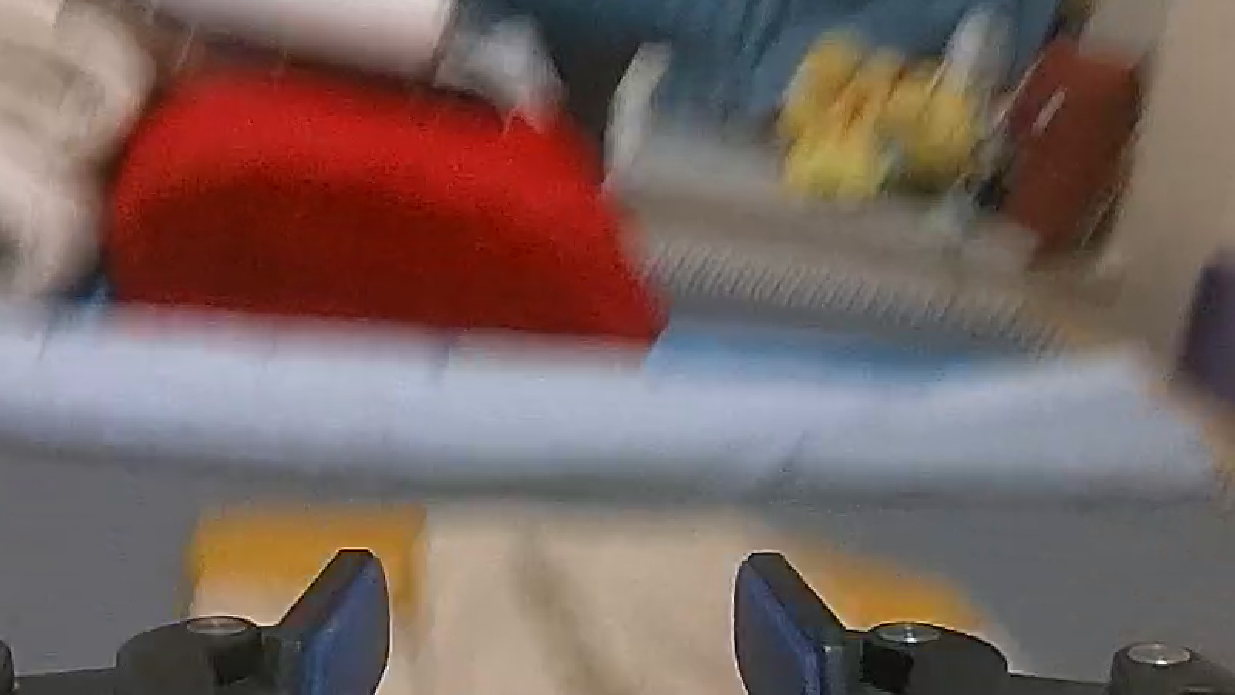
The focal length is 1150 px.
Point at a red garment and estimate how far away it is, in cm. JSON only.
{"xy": [270, 193], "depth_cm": 110.2}
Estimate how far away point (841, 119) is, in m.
1.926
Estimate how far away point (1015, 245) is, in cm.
188.6
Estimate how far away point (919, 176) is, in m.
1.920
